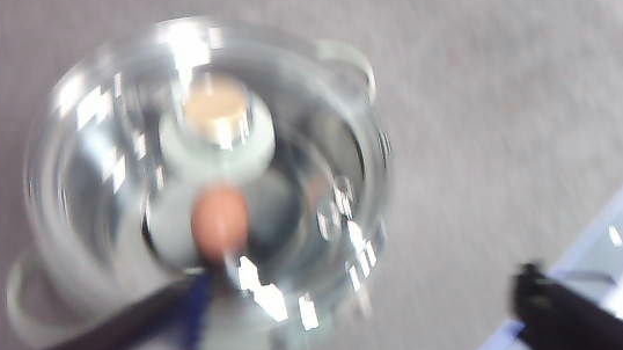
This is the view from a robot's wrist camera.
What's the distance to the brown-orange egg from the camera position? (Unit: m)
0.416

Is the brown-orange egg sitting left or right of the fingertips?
left

